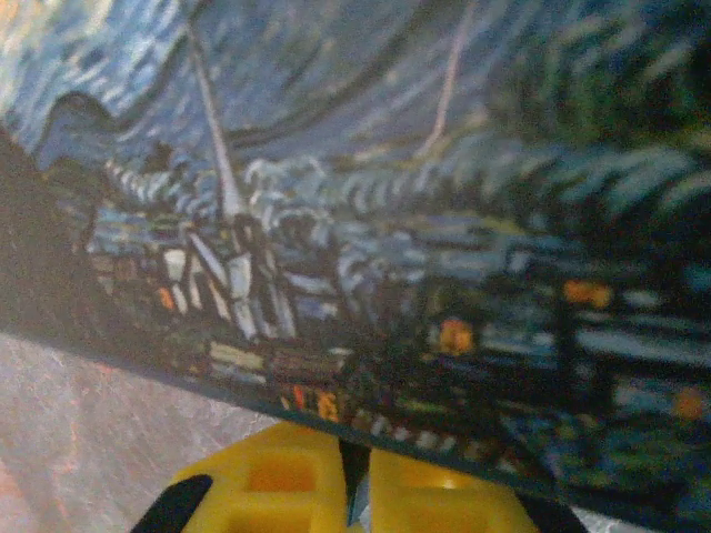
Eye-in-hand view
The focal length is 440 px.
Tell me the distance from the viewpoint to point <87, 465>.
13 inches

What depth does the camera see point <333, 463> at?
3 inches

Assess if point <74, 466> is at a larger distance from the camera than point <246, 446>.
yes

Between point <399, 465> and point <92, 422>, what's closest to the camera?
point <399, 465>

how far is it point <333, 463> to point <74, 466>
14 inches

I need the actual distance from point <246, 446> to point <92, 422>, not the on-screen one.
11 inches

